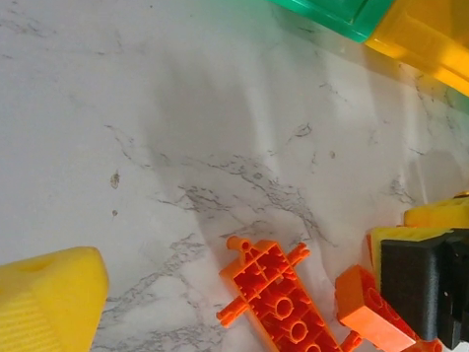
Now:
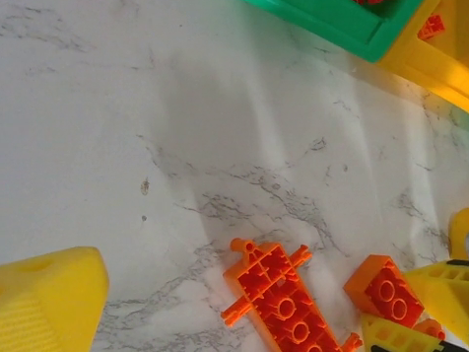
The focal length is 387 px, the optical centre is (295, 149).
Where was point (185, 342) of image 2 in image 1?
[162, 340]
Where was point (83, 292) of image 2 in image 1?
on the gripper
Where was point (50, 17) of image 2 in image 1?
out of view
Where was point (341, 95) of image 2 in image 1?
[327, 77]
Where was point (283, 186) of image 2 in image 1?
[265, 176]
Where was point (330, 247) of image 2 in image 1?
[316, 238]
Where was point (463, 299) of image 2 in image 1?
hidden
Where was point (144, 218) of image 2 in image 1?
[114, 213]
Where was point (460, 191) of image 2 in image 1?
[455, 176]
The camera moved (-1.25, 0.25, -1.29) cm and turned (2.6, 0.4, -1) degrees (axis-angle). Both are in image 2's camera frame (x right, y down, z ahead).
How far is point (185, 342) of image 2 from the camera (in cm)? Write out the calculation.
Match in image 1: (162, 340)
Lens distortion: small
With the camera's turn undone = (162, 340) rotated by (-2.6, -0.4, 1) degrees = (152, 360)
Disparity in x = 152 - 185 = -33 px
Pixels from centre = 152 - 295 = -143 px
Depth = (focal length × move right - pixels from centre × move ahead) / disparity = (387 × (-1.25) - (-143) × (-1.29)) / (-33) = (-483.75 - 184.47) / (-33) = -668.22 / (-33) = 20.2 cm
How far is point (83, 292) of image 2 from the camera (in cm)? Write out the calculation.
Match in image 1: it moves with the camera, so can't triangulate
Depth ≈ 8.6 cm
